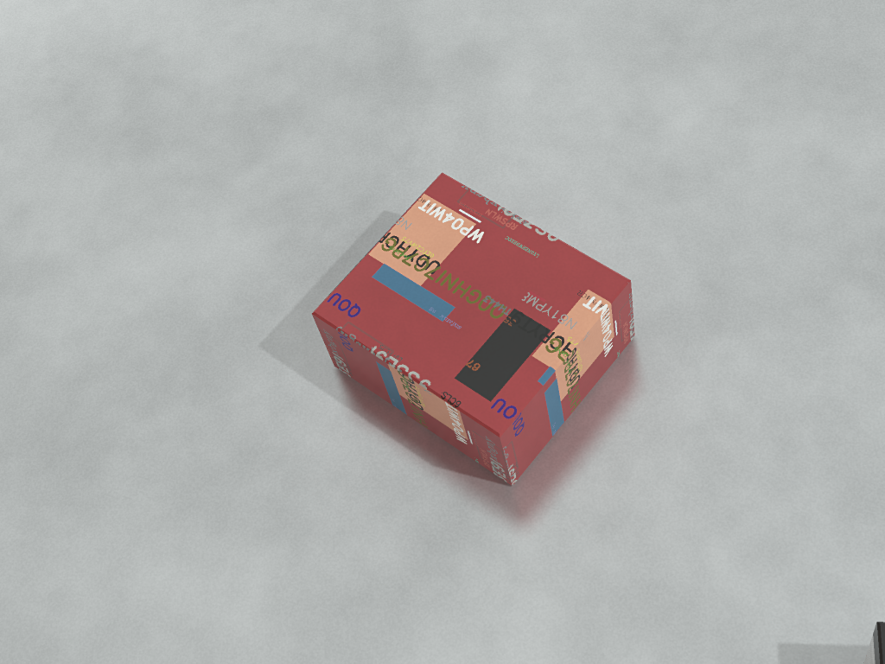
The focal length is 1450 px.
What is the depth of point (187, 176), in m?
0.576
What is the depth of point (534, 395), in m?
0.461
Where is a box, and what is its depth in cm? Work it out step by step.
Position in the image: (478, 325)
Edges: (372, 249), (587, 393)
Apparent span = sqrt((587 - 372)^2 + (393 - 249)^2) = 259 px
True span: about 8.8 cm
Distance from the camera = focal length * true span / apparent span = 1450 * 8.8 / 259 = 49.3 cm
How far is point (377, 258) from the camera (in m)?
0.496
